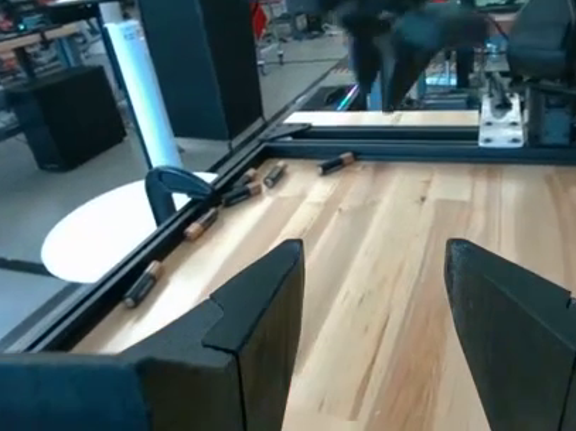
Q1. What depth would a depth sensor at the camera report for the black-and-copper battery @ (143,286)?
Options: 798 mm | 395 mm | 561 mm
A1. 395 mm

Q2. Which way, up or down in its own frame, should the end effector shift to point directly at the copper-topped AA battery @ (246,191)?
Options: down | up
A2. down

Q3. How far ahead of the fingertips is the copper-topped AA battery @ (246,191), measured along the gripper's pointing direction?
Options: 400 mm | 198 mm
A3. 400 mm

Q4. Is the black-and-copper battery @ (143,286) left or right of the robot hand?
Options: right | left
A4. left

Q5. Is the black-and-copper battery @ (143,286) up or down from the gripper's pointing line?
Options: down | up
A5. down

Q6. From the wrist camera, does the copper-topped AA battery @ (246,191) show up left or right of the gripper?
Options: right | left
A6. left

